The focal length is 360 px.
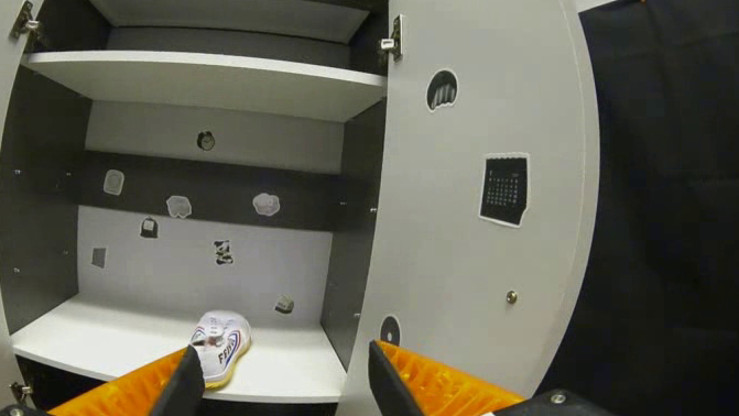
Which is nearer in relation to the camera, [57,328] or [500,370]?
[500,370]

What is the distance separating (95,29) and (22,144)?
0.362 meters

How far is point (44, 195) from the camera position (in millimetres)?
453

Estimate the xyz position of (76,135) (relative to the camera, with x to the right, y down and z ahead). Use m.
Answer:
(-0.608, -0.171, 0.546)

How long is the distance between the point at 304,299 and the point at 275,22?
27.89 inches

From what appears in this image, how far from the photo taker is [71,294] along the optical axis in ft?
1.841

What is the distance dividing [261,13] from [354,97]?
286 mm

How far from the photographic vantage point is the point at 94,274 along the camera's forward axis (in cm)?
61.6

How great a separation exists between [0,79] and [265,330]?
0.731 m

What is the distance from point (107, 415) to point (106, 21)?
0.869m

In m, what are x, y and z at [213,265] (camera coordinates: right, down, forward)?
(-0.339, 0.151, 0.721)

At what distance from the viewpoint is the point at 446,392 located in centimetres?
11.3

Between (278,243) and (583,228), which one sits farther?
(278,243)

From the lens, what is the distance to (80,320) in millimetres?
481

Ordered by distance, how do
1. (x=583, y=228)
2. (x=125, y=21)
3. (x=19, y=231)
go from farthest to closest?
(x=125, y=21), (x=19, y=231), (x=583, y=228)

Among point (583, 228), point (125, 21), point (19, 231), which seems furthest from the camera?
point (125, 21)

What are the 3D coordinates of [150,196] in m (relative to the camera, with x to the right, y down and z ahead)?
(-0.467, -0.024, 0.657)

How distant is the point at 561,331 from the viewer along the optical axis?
181mm

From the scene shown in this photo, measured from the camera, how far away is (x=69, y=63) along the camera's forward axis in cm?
34.2

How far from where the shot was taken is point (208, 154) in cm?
70.1

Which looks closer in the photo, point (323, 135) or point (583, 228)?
point (583, 228)

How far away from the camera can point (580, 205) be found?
0.179m

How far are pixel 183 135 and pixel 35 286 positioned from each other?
1.597 ft
